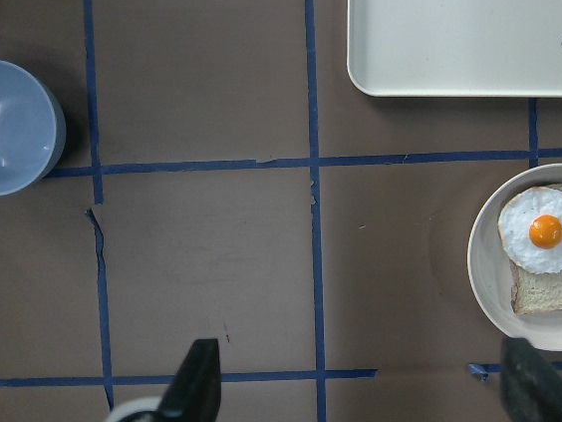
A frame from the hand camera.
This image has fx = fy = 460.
Which image half, left or right, should the arm drop a lid in so it shares a side with the fried egg at x=542, y=221?
Right.
Of the two upright gridlines in a rule-of-thirds overlay, which one, right or left, is more distant from the fried egg at x=542, y=221?
Left.
